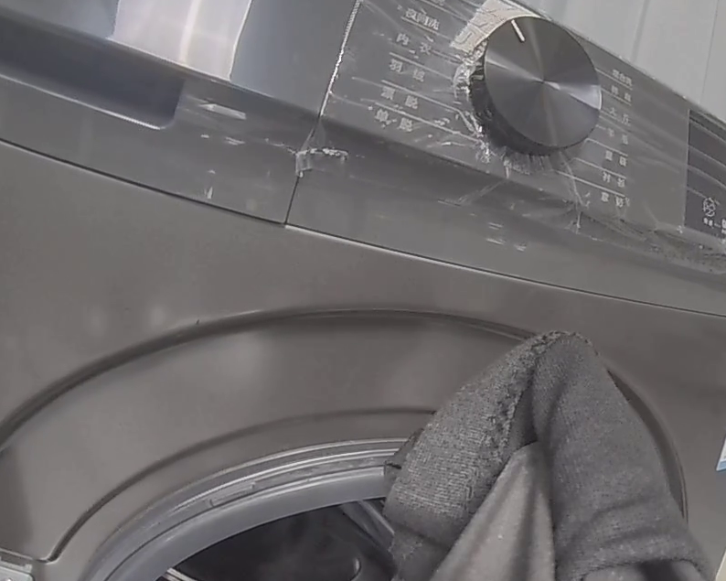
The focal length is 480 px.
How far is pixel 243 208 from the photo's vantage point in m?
0.173

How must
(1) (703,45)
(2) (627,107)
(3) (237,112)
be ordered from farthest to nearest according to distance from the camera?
1. (1) (703,45)
2. (2) (627,107)
3. (3) (237,112)

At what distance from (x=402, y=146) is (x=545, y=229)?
0.075 m

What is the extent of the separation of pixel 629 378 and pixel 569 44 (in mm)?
181

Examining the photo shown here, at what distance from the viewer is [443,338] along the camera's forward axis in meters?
0.210

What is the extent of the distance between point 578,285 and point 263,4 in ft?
0.588

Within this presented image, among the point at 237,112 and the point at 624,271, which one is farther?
the point at 624,271

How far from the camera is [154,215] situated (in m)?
0.169

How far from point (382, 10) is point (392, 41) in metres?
0.013

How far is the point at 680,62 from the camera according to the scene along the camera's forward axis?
2.576ft

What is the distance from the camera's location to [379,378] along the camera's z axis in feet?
0.689

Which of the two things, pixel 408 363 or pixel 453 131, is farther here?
pixel 408 363

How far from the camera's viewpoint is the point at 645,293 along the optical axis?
221 mm

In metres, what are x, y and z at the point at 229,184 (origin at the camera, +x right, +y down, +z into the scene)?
(-0.047, -0.035, 0.170)

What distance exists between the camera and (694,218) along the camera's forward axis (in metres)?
0.212

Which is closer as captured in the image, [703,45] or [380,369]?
[380,369]

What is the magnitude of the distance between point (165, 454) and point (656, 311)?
24.5 cm

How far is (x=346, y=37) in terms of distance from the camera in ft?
0.535

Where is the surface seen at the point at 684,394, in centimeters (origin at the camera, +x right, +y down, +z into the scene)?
(19.1, 7.4, 25.0)

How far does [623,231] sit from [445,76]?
11.5cm

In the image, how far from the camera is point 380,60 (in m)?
0.167

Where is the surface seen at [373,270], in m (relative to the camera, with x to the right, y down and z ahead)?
(0.004, -0.008, 0.189)

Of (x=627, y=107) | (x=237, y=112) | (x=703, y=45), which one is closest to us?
(x=237, y=112)
